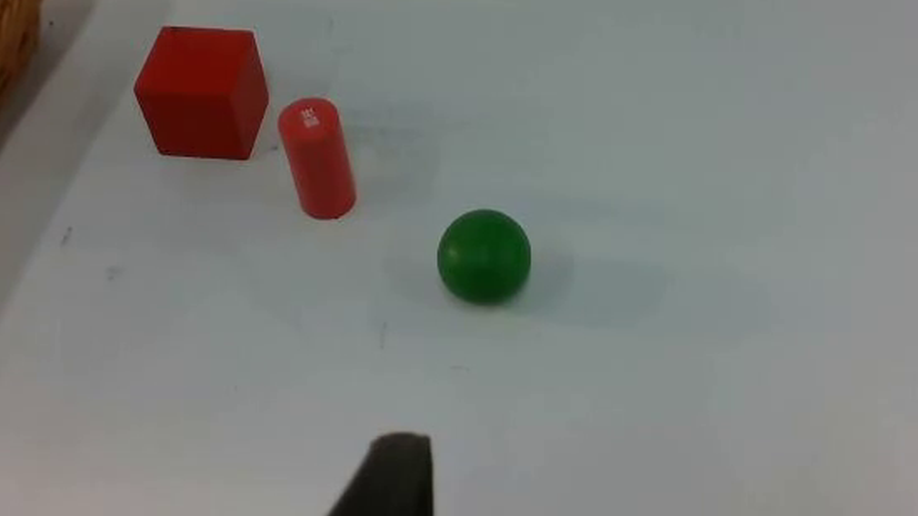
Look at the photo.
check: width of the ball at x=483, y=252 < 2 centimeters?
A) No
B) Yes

A

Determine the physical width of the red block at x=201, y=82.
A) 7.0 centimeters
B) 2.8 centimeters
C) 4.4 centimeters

A

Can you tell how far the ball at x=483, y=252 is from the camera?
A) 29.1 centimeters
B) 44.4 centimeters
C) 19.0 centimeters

B

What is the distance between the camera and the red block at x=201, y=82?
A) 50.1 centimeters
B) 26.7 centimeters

A

